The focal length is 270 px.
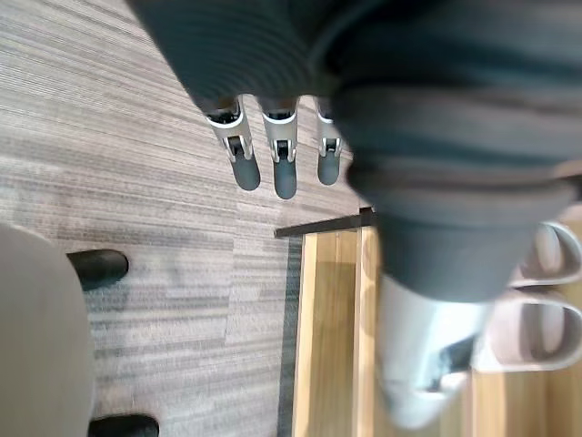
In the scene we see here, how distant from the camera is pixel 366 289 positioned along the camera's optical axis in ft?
1.344

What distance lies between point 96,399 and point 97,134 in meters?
0.439

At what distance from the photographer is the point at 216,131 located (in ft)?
0.393

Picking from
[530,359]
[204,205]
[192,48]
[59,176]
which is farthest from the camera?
[204,205]

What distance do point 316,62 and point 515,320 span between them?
31.7cm

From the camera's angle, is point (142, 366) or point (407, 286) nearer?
point (407, 286)

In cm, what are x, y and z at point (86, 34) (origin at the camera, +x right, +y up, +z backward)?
(-37.4, 33.3, -47.7)

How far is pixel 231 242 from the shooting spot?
23.02 inches

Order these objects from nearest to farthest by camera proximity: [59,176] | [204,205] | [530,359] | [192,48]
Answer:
[192,48] → [530,359] → [59,176] → [204,205]

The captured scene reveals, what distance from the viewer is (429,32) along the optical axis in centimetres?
4.7

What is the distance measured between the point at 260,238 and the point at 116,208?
27.9cm

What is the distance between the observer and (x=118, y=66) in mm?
498

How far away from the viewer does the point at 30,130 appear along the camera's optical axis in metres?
0.426

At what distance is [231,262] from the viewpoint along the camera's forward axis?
581mm

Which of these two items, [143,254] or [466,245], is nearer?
[466,245]

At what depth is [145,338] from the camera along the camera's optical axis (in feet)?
1.585

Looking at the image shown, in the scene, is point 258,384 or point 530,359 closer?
point 530,359

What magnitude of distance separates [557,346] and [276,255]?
1.600 ft

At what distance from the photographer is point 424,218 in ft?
0.227

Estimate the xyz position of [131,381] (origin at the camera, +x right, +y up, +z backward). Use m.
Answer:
(-0.288, -0.269, -0.465)

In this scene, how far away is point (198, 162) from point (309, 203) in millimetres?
287

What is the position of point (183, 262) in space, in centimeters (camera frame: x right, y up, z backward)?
(-22.6, -7.3, -52.8)

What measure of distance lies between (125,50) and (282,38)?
2.025 ft
